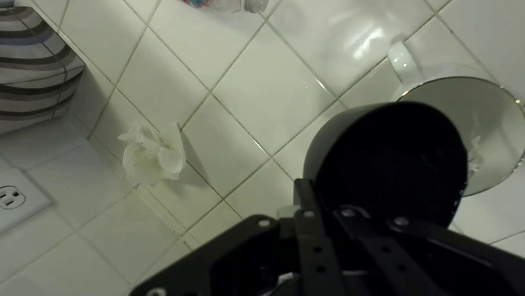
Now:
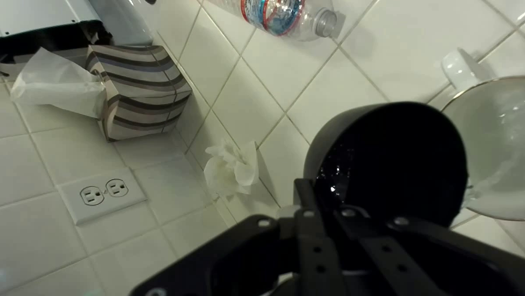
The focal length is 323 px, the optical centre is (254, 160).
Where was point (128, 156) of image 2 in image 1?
[13, 154]
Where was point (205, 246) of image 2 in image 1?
on the gripper
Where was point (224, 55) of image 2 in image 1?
[125, 23]
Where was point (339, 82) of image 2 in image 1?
[268, 59]
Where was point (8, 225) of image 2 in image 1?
out of view
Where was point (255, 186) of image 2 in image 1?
[183, 170]
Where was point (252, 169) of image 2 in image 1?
[178, 153]
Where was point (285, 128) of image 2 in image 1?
[211, 108]
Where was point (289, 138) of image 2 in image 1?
[217, 119]
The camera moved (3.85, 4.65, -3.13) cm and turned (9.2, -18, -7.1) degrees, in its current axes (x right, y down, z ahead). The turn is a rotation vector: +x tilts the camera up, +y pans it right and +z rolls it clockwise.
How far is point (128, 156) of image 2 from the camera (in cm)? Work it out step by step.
Same point in image 1: (13, 154)
Lens distortion: small
With the camera's turn undone = (13, 154) rotated by (-9.2, 18, 7.1) degrees = (143, 184)
Shift in y = 184 - 156 = 28 px
Pixels from centre = 184 - 160 = 24 px
Depth = (focal length * move down - pixels from centre * move ahead) / shift = (323 * 4.65 - 24 * (-3.13)) / 28 = (1501.95 - (-75.12)) / 28 = 1577.07 / 28 = 56.3 cm
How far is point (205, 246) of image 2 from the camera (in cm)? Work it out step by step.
Same point in image 1: it moves with the camera, so can't triangulate
Depth ~ 10.7 cm
